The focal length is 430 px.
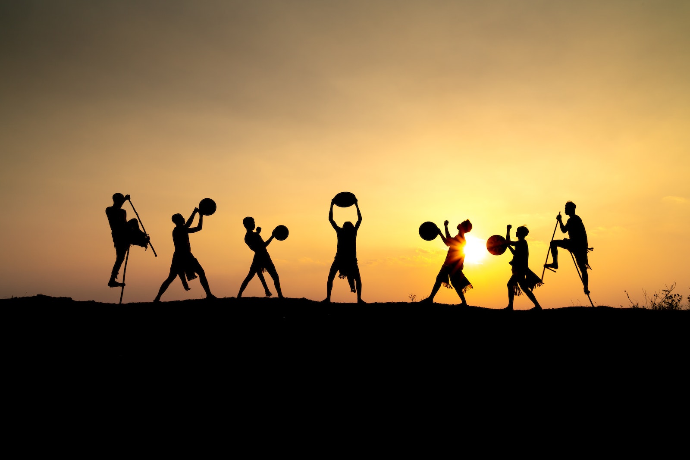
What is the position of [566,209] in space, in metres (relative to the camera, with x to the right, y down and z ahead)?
(6.24, -0.57, 12.18)

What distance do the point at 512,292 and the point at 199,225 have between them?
325 inches

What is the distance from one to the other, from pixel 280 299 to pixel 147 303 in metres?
3.56

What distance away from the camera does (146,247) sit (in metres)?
12.1

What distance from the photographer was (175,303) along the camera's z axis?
37.9 feet

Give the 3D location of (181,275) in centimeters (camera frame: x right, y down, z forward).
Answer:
(-412, 114, 1087)

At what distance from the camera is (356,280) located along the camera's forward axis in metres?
11.0

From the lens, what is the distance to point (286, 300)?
39.7ft

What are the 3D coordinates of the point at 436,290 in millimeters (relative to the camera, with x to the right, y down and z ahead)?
(2410, 1595, 11406)

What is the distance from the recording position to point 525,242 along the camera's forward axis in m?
11.1

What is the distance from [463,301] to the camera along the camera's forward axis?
11.4m

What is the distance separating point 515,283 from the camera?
11.0 m

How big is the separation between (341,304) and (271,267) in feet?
7.10

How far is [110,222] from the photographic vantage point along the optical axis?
11391 mm

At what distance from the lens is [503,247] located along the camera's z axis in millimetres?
11359
